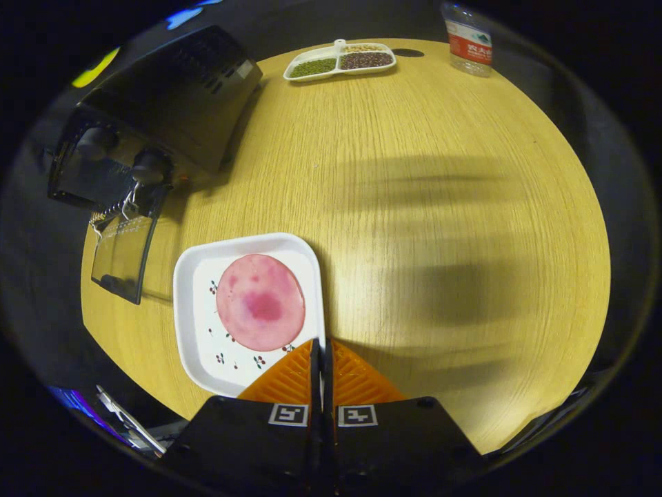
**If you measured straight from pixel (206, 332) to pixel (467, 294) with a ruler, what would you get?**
Estimated: 212 mm.

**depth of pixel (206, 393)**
158 mm or so.

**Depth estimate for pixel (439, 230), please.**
Approximately 131 mm.

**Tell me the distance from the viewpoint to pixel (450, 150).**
The camera is 140 mm from pixel (450, 150).

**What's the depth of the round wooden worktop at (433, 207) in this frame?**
About 135 mm.

